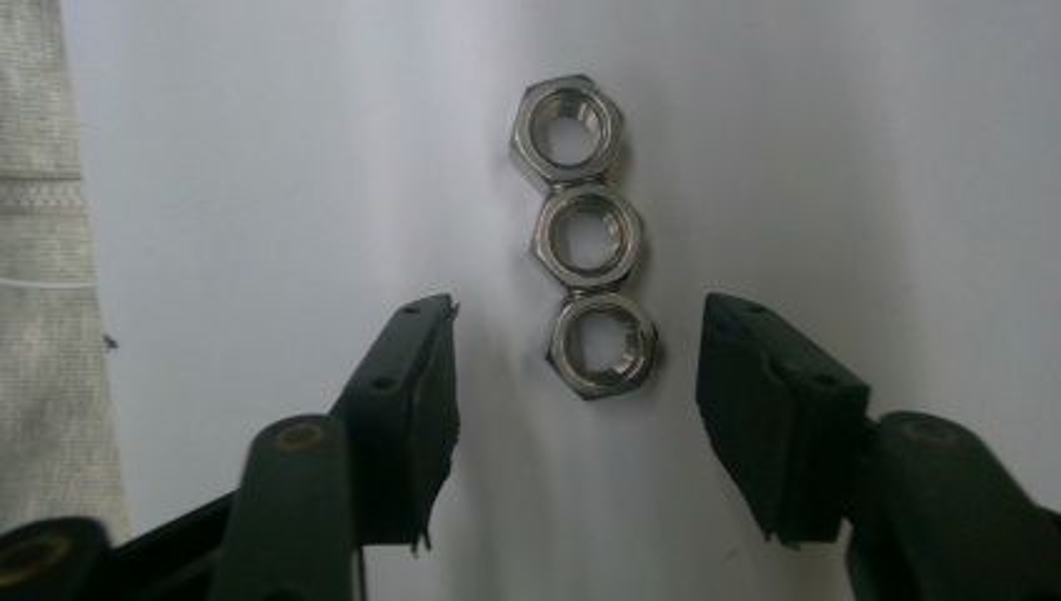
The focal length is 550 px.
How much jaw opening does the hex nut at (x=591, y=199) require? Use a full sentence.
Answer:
The true width of the hex nut at (x=591, y=199) is 2.2 centimetres.
